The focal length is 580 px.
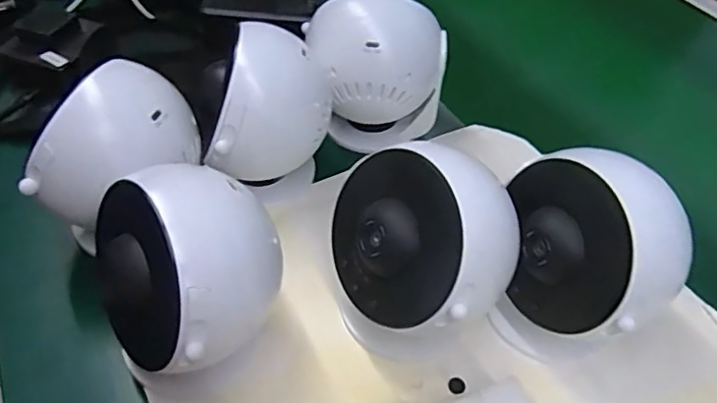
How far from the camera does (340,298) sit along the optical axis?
37.1 cm

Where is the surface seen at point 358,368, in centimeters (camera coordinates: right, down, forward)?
(0.0, 10.2, 35.7)

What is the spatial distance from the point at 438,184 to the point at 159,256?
0.145 meters

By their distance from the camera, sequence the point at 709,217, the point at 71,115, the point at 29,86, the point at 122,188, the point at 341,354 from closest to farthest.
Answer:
the point at 122,188, the point at 71,115, the point at 341,354, the point at 29,86, the point at 709,217

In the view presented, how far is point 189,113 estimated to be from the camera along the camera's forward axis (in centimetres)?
37.5

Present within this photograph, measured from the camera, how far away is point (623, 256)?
0.294m

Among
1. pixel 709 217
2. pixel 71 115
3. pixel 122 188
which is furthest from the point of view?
pixel 709 217

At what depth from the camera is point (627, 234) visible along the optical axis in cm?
29.3

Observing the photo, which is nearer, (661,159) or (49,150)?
(49,150)

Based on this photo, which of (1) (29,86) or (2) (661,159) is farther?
(2) (661,159)

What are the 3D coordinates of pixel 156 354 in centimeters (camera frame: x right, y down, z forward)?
(-10.2, 7.7, 29.4)

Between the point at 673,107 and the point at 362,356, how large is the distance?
1182 mm

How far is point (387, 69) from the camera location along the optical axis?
42.2cm

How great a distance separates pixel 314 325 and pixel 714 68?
1164 millimetres

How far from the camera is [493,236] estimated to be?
0.296m

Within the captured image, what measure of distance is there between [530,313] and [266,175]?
7.87 inches

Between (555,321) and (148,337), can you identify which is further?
(555,321)

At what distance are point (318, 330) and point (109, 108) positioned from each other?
0.184m

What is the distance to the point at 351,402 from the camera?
1.117 ft

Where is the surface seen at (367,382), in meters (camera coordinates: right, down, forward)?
(0.006, 0.109, 0.350)

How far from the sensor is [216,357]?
1.021ft

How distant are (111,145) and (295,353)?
166 mm

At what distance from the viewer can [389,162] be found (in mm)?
321
